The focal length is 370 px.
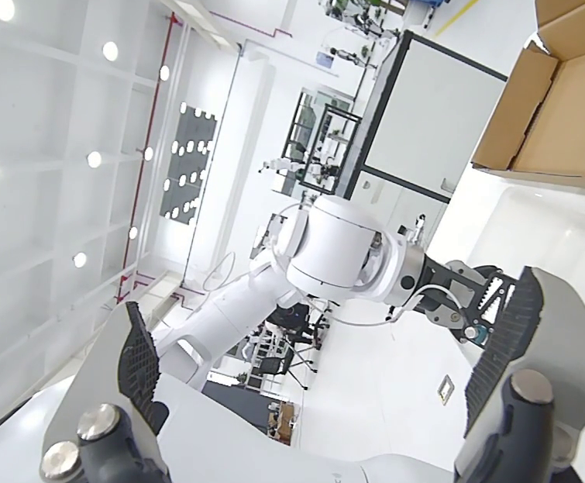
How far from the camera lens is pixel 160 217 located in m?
6.372

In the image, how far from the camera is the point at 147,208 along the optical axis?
623.0 centimetres

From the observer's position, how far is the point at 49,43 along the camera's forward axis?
3915mm

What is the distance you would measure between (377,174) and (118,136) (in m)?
5.064

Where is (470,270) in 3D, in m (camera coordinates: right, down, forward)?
(0.165, 0.027, 0.334)

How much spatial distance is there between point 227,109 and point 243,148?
587 mm

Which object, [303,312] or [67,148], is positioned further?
[67,148]

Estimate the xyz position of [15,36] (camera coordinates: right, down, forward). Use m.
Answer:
(-2.409, -1.772, 3.552)

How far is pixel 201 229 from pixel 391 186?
5.550m

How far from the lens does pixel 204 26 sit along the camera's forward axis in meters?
5.391

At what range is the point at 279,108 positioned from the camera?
572.3 centimetres

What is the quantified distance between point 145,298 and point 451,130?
6.239 metres

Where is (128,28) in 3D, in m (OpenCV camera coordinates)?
(-1.979, -2.536, 4.882)

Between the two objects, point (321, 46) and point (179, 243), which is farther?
point (179, 243)

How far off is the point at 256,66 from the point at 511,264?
5.781 meters

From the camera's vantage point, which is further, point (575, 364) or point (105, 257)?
point (105, 257)

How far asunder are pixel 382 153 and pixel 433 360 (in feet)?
4.998

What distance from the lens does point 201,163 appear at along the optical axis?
239.17 inches

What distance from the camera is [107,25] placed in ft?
14.910

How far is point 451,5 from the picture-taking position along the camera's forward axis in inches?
162.70

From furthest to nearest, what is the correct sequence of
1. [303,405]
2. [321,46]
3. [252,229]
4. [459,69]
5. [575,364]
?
[252,229]
[321,46]
[303,405]
[459,69]
[575,364]

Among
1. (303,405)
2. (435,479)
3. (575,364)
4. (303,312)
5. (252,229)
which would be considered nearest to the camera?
(575,364)

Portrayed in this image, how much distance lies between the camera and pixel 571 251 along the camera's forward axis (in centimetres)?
41.7
